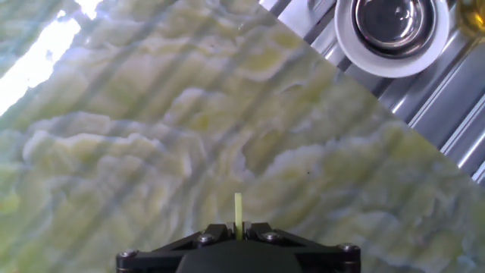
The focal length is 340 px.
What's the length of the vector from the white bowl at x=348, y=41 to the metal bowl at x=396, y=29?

The actual distance between the white bowl at x=348, y=41 and the metal bowl at x=396, y=29 is close to 1.7 inches.

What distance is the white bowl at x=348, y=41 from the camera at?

In this image, the depth of the white bowl at x=348, y=41 is roughly 12.1 inches.

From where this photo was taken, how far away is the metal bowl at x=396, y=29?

Relative to the camera, the metal bowl at x=396, y=29 sits at a depth of 12.1 inches.

